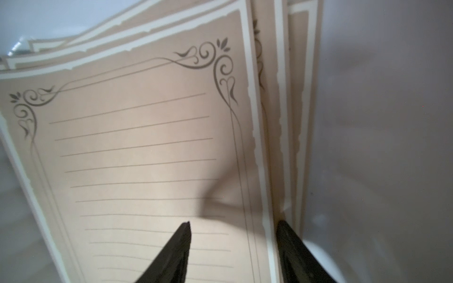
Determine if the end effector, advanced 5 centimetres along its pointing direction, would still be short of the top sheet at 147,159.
no

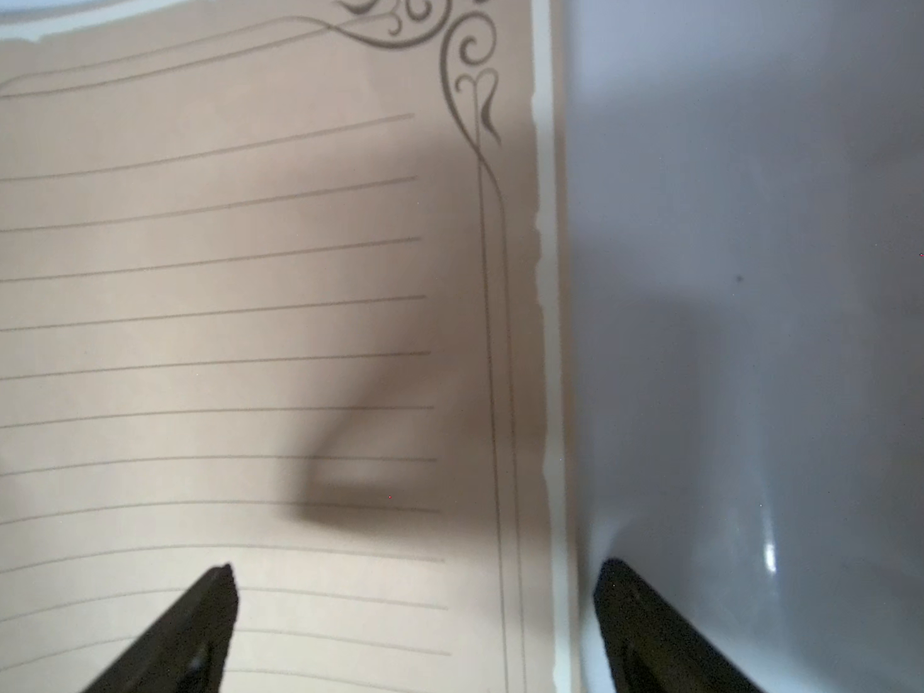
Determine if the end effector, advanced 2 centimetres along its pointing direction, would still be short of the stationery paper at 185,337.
yes

